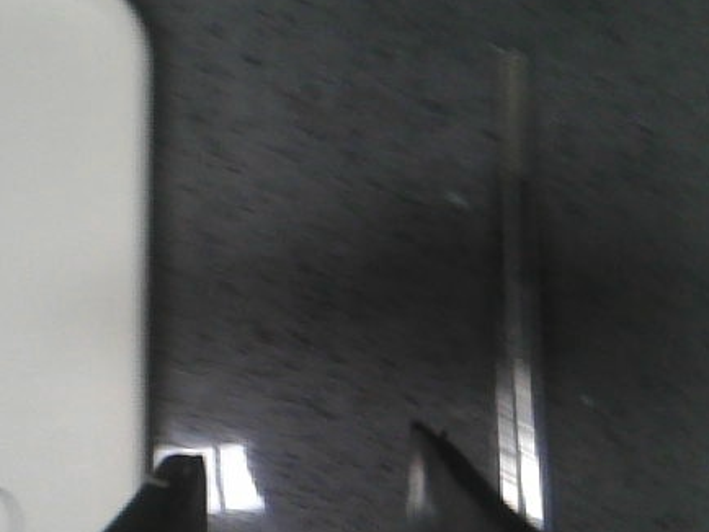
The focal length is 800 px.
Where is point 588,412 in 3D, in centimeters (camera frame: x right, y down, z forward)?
(7.2, 4.5, 25.4)

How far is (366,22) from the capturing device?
0.252 meters

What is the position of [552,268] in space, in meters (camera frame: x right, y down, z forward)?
(0.061, 0.001, 0.255)

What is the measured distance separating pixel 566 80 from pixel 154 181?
0.428 ft

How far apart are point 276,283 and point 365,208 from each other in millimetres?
36

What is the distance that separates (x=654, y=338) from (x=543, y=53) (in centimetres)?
9.5

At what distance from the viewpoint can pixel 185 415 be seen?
242 mm

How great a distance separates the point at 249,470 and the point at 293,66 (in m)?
0.125

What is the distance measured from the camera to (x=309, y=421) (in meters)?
0.245

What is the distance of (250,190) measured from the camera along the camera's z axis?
0.246 metres

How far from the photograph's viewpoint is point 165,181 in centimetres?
24.3

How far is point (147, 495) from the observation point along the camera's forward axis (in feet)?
0.314

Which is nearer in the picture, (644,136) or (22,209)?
(22,209)

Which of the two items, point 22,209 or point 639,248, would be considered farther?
point 639,248

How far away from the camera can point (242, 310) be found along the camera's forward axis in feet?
0.802

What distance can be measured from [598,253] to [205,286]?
0.122 meters

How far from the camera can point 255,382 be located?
0.801 ft

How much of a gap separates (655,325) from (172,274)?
15.0 cm

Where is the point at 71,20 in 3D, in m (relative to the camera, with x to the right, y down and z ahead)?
(-0.085, -0.074, 0.239)

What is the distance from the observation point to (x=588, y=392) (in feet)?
0.835

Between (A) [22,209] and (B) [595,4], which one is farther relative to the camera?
(B) [595,4]
